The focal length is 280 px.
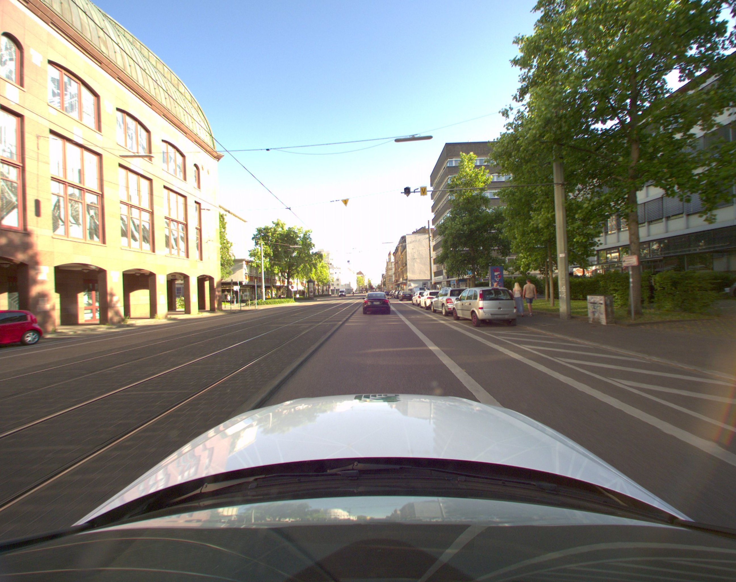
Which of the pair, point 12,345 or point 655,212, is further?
point 655,212

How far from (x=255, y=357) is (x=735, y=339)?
11692 millimetres

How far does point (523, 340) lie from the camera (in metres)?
8.07

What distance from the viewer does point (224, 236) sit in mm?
46402

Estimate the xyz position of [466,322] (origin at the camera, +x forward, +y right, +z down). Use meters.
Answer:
(12.48, 4.21, 1.49)

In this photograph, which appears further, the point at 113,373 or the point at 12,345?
the point at 12,345

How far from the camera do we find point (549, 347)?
23.5ft

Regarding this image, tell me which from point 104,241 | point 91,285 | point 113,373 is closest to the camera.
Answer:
point 113,373

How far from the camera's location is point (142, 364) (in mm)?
6701

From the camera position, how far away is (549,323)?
10.8 m

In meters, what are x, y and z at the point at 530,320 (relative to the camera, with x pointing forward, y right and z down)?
(11.87, 6.78, 1.35)

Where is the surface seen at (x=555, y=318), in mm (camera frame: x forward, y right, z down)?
(11994, 7961, 1249)

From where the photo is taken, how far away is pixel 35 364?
7756 millimetres

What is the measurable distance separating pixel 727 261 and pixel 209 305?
4452 centimetres

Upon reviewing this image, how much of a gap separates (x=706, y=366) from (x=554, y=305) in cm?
1094

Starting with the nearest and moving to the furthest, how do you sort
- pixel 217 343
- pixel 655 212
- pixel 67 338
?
pixel 217 343, pixel 67 338, pixel 655 212

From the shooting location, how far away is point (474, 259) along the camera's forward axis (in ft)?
96.7

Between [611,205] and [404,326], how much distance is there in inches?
352

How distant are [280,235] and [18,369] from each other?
4974 cm

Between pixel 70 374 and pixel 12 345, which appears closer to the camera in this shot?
pixel 70 374

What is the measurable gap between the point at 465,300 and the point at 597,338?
518cm

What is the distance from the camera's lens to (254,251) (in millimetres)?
48915

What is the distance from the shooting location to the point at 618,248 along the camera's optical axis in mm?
26805
